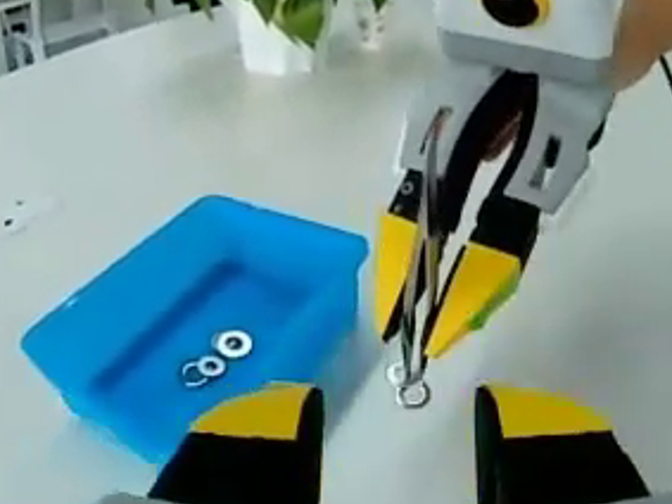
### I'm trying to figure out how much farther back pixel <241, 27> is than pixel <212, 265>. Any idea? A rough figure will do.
~34 cm

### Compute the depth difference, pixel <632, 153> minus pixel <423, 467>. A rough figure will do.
~24 cm

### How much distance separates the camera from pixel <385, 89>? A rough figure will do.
~64 cm

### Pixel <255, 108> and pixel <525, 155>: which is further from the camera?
Pixel <255, 108>

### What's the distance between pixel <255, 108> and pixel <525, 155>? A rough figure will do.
~47 cm

